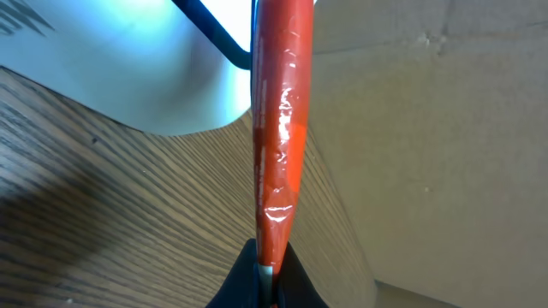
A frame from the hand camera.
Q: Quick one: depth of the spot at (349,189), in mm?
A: Somewhere near 381 mm.
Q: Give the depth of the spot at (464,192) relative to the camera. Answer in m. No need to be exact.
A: Looks like 0.30 m.
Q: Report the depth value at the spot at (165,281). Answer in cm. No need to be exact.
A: I'd say 15 cm.
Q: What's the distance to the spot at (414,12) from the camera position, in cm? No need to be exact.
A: It's roughly 18 cm from the lens.
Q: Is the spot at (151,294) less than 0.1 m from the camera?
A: no
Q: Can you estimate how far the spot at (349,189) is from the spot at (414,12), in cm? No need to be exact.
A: The distance is about 25 cm.
